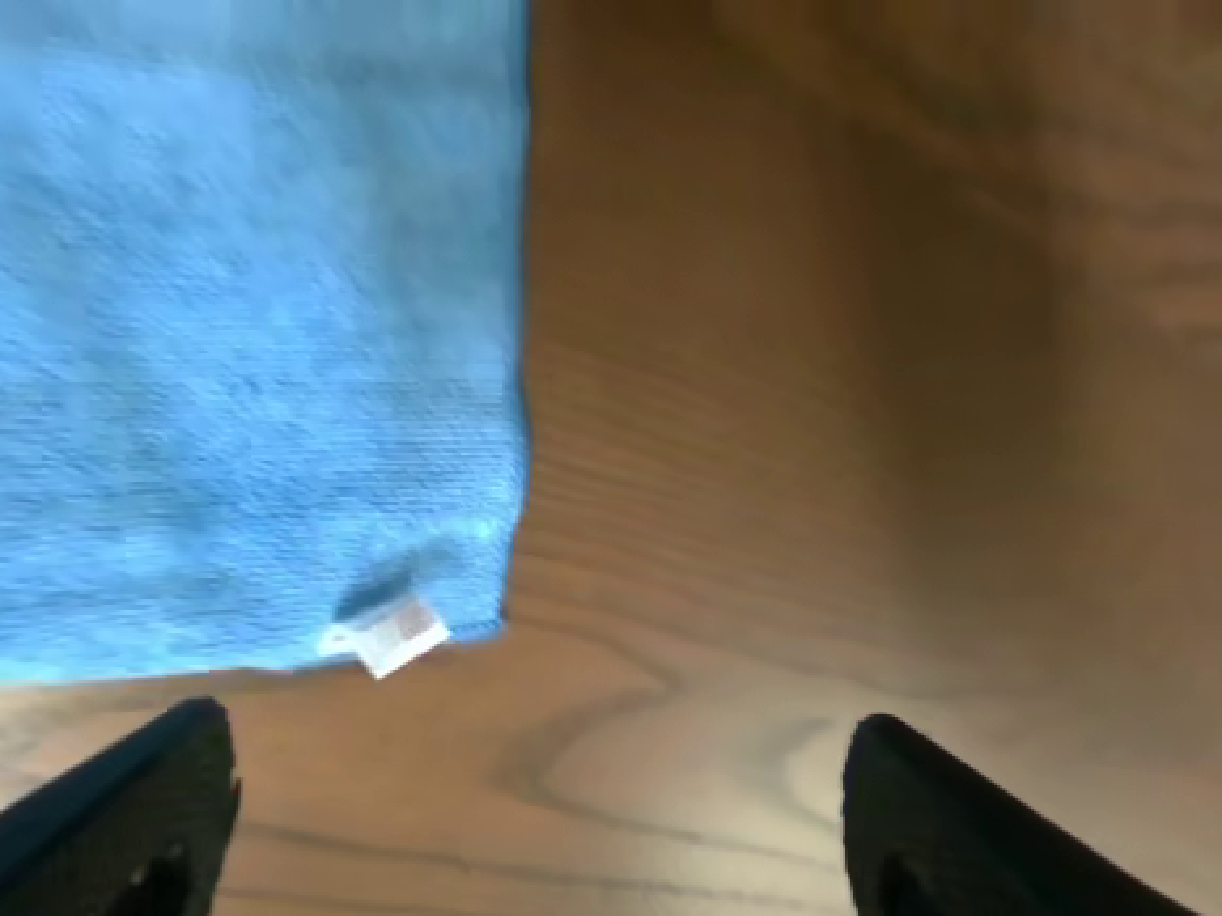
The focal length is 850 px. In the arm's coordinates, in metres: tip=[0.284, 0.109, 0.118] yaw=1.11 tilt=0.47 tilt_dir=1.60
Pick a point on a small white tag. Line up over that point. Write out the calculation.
Small white tag: pixel (388, 637)
Where the gripper would land: (320, 504)
Error right in the picture: about 0.014 m
Error up in the picture: about -0.033 m
Picture right, in the arm's axes = (cos(yaw), sin(yaw)) = (cos(1.11), sin(1.11)) = (0.445, 0.896)
Picture up, in the arm's axes = (-sin(yaw), cos(yaw)) = (-0.896, 0.445)
Move = error right * picture right + error up * picture up = 0.014 * (0.445, 0.896) + (-0.033) * (-0.896, 0.445) = (0.036, -0.002) m
Goal = tip + move = (0.284, 0.109) + (0.036, -0.002) = (0.320, 0.107) m
Distance to move = sqrt(0.036^2 + (-0.002)^2) = 0.036 m
Lined up before the move (within 0.02 m)? 0.036 >= 0.02, so no
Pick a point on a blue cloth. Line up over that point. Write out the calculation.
Blue cloth: pixel (98, 312)
Where the gripper would land: (320, 504)
Error right in the picture: about -0.045 m
Error up in the picture: about 0.048 m
Picture right, in the arm's axes = (cos(yaw), sin(yaw)) = (cos(1.11), sin(1.11)) = (0.445, 0.896)
Picture up, in the arm's axes = (-sin(yaw), cos(yaw)) = (-0.896, 0.445)
Move = error right * picture right + error up * picture up = -0.045 * (0.445, 0.896) + 0.048 * (-0.896, 0.445) = (-0.063, -0.019) m
Goal = tip + move = (0.284, 0.109) + (-0.063, -0.019) = (0.221, 0.090) m
Distance to move = sqrt((-0.063)^2 + (-0.019)^2) = 0.066 m
Lined up before the move (within 0.02 m)? 0.066 >= 0.02, so no
